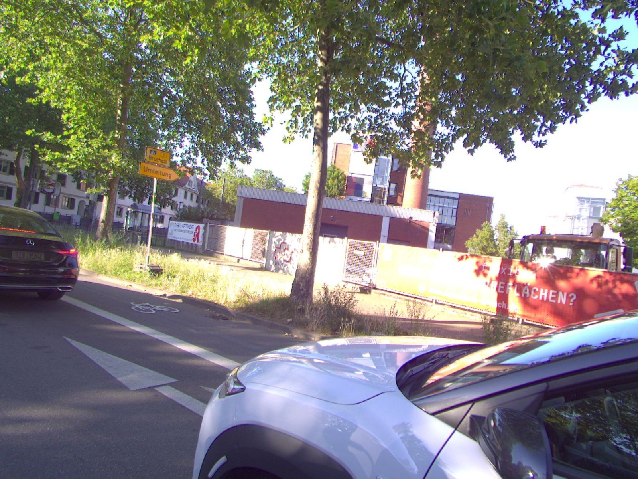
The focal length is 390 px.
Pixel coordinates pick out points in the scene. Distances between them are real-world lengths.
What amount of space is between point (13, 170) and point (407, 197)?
165 feet

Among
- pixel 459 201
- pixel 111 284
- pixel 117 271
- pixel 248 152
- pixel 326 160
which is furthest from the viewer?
pixel 459 201

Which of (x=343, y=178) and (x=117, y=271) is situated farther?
(x=343, y=178)

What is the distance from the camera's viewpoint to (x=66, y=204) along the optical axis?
58.5 m

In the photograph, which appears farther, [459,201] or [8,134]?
[459,201]

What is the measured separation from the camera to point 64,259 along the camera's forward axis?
6200 millimetres

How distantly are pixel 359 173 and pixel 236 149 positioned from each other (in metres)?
35.8

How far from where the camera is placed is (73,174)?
14.9m

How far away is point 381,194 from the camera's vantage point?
6090cm

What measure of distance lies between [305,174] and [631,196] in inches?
1503

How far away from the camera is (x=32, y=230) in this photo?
6181mm

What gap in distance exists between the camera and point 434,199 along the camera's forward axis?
2595 inches

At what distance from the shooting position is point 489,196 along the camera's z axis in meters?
61.2

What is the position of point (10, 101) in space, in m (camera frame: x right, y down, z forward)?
(-21.11, -9.08, 28.17)

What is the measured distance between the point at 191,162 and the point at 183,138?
120 centimetres

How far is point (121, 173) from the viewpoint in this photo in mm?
16064

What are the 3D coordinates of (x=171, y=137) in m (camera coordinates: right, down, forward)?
(-6.92, -4.62, 18.99)

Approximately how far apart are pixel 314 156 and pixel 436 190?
2256 inches

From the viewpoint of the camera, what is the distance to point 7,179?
5007 cm

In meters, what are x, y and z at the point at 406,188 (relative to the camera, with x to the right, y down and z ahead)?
(12.35, -6.83, 54.85)

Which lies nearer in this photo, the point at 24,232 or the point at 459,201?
the point at 24,232

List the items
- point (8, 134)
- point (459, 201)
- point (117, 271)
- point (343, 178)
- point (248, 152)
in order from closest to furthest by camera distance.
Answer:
point (117, 271) → point (248, 152) → point (8, 134) → point (343, 178) → point (459, 201)

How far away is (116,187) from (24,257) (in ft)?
37.8
